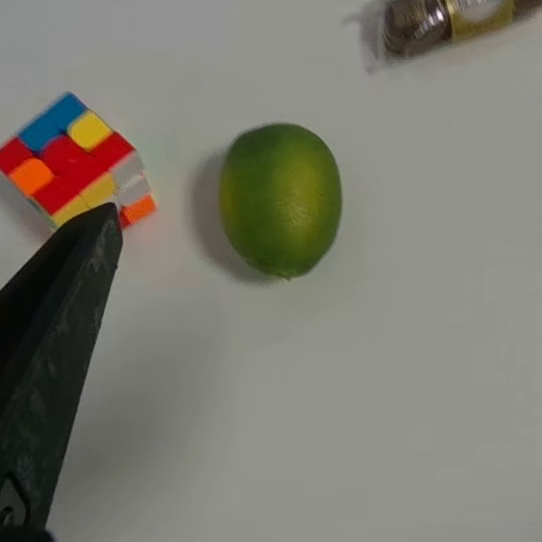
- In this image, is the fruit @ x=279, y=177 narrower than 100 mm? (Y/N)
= Y.
